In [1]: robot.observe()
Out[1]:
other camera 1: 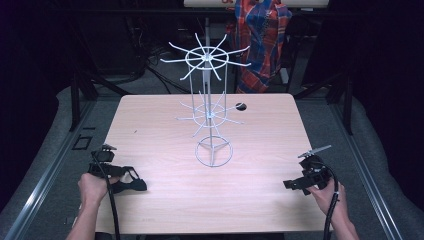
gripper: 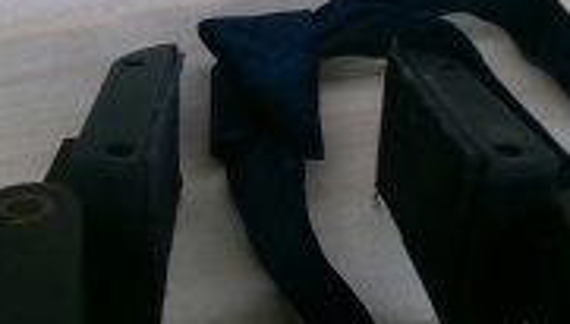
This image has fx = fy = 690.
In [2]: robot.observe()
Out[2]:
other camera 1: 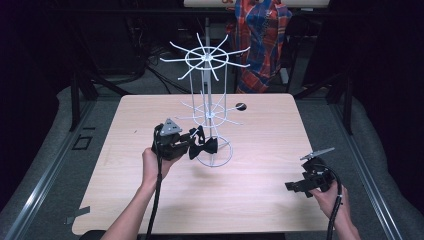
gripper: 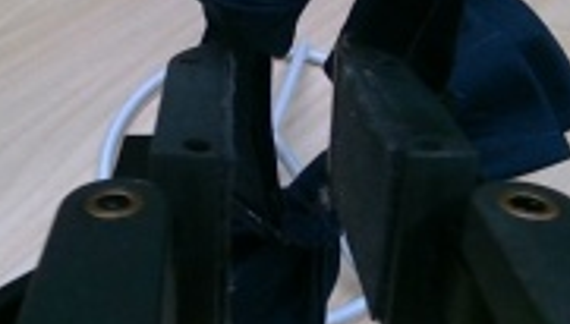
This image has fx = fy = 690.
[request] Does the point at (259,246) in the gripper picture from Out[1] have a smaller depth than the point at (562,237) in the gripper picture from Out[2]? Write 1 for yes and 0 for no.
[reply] 0
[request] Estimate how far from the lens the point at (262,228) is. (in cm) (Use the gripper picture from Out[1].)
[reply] 11.7
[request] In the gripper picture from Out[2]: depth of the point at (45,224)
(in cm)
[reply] 26.5
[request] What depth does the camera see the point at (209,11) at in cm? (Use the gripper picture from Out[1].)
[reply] 12.1
